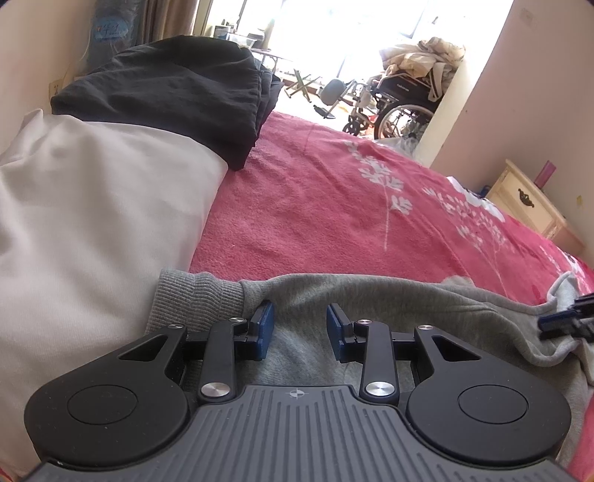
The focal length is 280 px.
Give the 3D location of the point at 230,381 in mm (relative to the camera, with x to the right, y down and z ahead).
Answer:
(-18, 37, 68)

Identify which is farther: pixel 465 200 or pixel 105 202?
pixel 465 200

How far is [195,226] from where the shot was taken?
177mm

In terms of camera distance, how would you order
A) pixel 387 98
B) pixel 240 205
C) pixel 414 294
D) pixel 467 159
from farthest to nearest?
pixel 387 98 → pixel 467 159 → pixel 240 205 → pixel 414 294

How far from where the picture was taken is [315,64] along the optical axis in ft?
7.81

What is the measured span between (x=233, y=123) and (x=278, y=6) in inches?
107.30

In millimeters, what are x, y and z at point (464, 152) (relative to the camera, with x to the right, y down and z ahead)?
(949, -526, 1326)

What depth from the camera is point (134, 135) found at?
0.656 feet

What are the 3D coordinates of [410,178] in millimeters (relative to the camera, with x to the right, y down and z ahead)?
(186, -109, 426)

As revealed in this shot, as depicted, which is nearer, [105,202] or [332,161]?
[105,202]

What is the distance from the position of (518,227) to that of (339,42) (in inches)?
103.68

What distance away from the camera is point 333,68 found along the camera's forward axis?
7.824 ft

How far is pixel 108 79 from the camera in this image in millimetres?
234

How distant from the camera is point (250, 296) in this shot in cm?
13.6

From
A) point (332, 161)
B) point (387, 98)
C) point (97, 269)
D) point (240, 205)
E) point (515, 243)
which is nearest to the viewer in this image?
point (97, 269)

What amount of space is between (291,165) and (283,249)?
5.48 inches

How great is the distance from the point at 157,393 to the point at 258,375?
0.266 feet

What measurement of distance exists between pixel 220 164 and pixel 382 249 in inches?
7.15

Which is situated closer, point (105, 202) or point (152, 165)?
point (105, 202)

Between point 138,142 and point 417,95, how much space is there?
5.994 ft

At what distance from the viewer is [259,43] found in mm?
1373

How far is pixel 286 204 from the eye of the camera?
0.919 feet

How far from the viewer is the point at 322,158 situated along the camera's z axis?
37.1 cm
